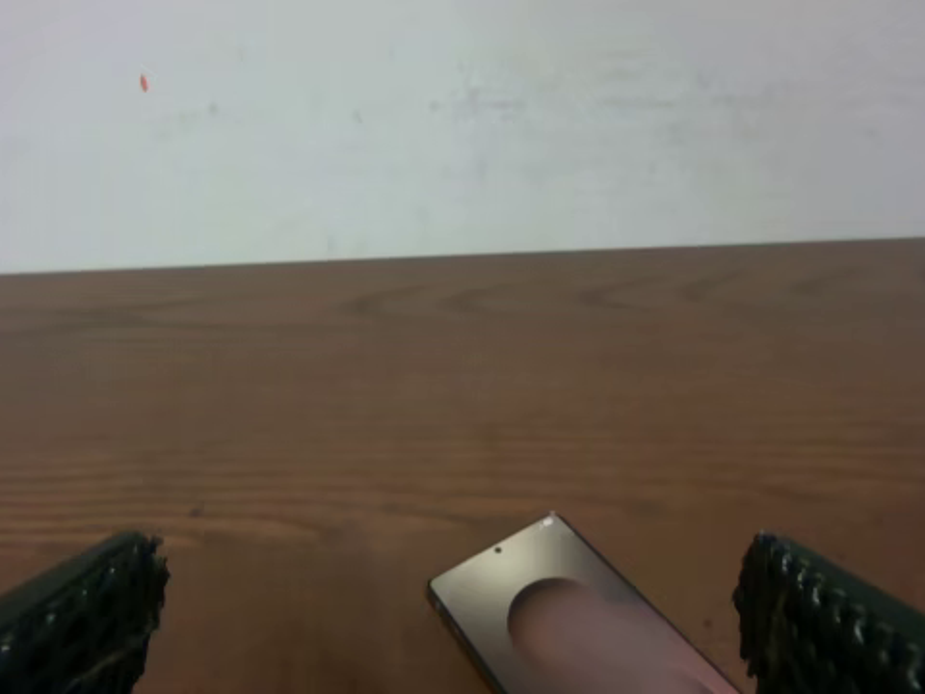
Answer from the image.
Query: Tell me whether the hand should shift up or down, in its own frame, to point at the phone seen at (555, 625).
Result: down
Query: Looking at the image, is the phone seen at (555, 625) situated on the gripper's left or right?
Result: right
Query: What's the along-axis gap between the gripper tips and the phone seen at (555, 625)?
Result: 11.1 centimeters
